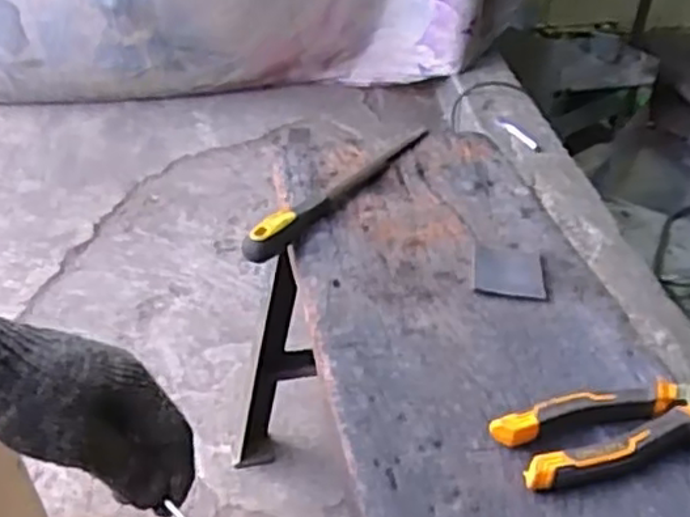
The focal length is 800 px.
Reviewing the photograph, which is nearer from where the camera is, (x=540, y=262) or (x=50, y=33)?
(x=540, y=262)

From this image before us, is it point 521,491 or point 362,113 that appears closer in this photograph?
point 521,491

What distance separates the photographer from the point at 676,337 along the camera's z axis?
3.587 feet

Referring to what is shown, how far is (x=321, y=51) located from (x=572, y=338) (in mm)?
1402

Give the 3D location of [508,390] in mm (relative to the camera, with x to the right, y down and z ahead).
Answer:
(115, 92, 571)

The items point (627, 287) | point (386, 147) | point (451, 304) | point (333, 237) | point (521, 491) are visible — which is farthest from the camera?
point (627, 287)

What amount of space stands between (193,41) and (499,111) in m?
0.675

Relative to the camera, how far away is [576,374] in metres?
0.584

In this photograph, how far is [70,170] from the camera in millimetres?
1612

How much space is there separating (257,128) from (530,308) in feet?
3.880

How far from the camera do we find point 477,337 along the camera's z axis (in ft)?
2.013

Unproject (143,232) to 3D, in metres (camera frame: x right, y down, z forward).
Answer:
(-0.366, -0.049, 1.437)

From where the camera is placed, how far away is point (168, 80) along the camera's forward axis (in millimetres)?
1741

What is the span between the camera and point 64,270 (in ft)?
4.395

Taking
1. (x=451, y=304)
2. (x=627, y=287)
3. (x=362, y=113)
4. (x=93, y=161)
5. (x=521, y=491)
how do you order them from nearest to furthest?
1. (x=521, y=491)
2. (x=451, y=304)
3. (x=627, y=287)
4. (x=93, y=161)
5. (x=362, y=113)

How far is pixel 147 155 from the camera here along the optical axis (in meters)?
1.655

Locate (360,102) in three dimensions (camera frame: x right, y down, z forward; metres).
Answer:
(0.037, -0.371, 1.871)

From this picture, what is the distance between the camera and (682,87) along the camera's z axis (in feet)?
7.682

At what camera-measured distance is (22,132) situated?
1664mm

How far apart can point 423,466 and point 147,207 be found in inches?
42.74

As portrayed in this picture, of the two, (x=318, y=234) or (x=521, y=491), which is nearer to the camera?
(x=521, y=491)

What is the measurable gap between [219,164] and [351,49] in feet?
1.565

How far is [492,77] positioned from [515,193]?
0.976 metres
